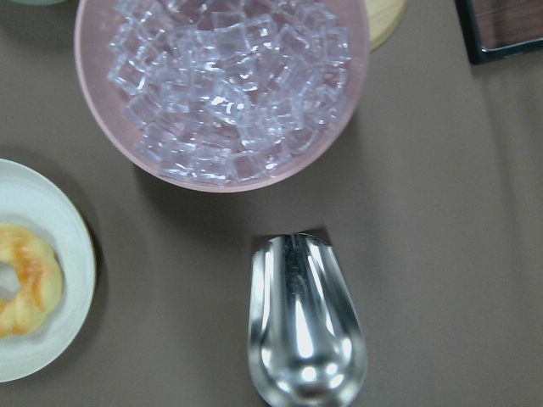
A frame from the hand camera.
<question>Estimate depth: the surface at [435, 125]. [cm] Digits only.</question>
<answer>35.1</answer>
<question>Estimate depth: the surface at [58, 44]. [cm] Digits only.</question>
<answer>36.0</answer>
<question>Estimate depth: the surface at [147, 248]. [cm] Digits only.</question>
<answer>36.3</answer>
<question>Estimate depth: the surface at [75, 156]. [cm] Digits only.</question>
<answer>36.3</answer>
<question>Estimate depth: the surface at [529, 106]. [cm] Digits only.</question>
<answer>34.8</answer>
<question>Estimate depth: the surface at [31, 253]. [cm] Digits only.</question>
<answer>35.1</answer>
